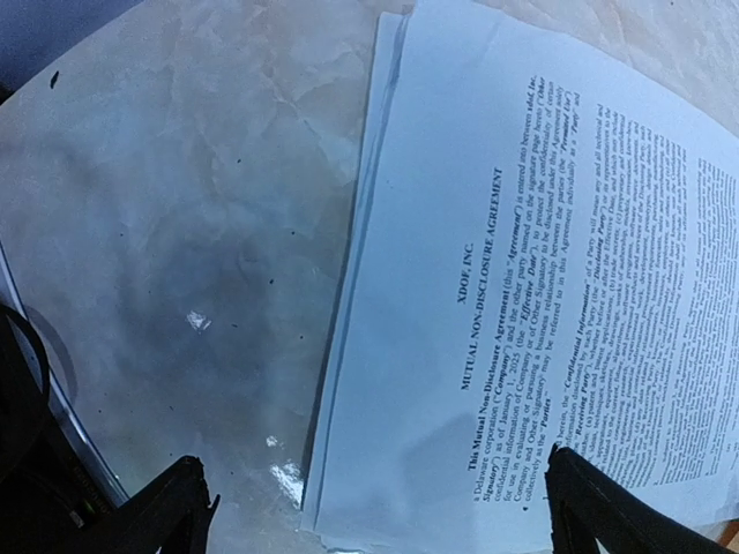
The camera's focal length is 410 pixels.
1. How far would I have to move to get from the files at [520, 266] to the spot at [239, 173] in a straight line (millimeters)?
102mm
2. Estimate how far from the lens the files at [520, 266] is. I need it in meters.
0.138m
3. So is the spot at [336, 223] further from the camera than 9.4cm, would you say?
yes
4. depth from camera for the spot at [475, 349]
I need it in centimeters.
13.4cm
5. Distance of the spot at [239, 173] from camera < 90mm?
no
